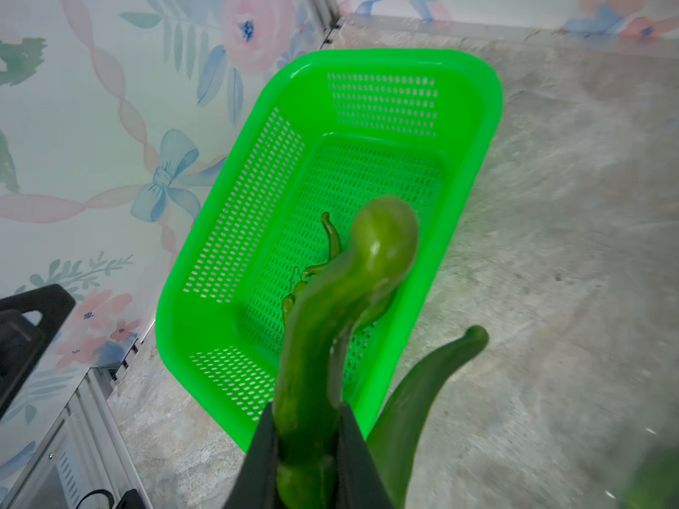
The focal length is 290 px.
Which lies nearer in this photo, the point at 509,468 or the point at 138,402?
the point at 509,468

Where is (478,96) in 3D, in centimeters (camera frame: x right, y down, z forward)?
(11.8, -12.7, 25.8)

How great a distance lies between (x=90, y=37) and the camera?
0.295 meters

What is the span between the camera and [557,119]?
0.323 metres

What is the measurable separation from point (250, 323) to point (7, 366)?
28.3 centimetres

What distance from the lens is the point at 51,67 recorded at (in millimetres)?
280

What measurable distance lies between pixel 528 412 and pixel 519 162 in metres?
0.228

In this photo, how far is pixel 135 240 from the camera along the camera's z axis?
0.421 meters

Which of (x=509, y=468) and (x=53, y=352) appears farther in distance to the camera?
(x=53, y=352)

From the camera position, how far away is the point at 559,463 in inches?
9.62

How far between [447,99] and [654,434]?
0.991 feet

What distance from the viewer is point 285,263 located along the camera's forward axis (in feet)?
1.236

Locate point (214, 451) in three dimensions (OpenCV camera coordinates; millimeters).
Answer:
(-156, 228, 341)

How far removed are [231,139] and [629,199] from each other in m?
0.512

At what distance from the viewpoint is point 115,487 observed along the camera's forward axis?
372 mm

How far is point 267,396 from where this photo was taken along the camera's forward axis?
11.43 inches

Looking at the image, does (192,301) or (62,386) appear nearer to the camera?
(192,301)
